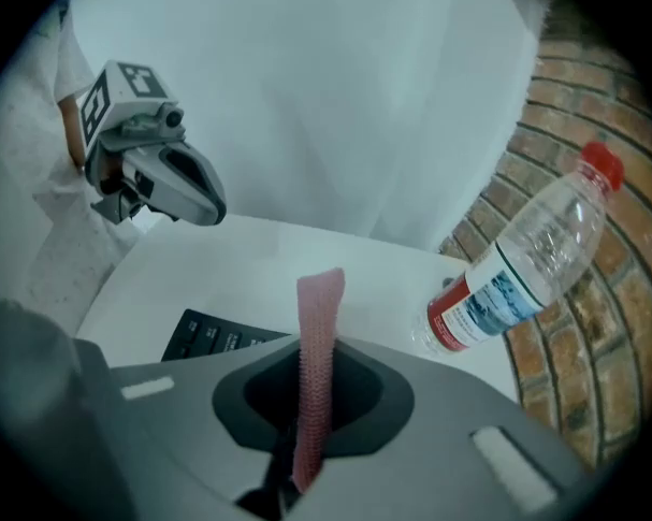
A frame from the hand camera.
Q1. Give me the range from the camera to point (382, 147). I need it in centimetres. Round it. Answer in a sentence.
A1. Point (382, 147) lies at roughly 27 centimetres from the camera.

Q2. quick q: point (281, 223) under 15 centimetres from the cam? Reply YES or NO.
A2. NO

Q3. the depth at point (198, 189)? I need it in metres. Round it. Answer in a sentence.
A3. From where the picture was taken, point (198, 189) is about 0.11 metres away.

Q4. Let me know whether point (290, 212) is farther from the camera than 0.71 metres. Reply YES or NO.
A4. NO

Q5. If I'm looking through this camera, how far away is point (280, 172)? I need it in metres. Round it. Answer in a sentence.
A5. The estimated depth of point (280, 172) from the camera is 0.34 metres.

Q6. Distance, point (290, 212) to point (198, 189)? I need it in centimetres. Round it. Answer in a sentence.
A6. The Euclidean distance from point (290, 212) to point (198, 189) measures 30 centimetres.

